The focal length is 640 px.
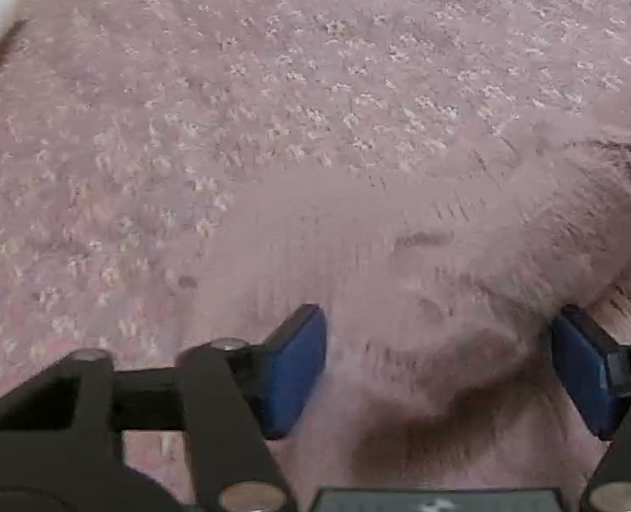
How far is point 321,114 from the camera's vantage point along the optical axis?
13.08 inches

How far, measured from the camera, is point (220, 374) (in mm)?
95

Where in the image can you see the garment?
(540, 251)

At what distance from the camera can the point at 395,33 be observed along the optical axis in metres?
0.38

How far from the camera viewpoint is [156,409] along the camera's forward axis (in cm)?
9.6

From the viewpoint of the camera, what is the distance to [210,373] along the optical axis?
96mm

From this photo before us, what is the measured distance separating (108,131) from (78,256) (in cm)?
9.2

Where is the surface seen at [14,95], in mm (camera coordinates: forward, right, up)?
(396, -215, 101)

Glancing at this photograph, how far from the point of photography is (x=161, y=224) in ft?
0.97

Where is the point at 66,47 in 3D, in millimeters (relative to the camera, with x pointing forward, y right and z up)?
(425, -191, 145)

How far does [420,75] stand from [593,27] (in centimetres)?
12.4

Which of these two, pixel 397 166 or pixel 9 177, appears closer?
pixel 397 166

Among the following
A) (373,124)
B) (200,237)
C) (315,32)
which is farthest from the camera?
(315,32)

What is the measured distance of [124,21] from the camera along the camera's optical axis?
437 mm

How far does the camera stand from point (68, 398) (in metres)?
0.09

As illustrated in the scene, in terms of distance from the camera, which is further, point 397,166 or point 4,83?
point 4,83

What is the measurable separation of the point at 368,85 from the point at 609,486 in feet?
1.01

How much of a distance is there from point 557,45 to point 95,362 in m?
0.34
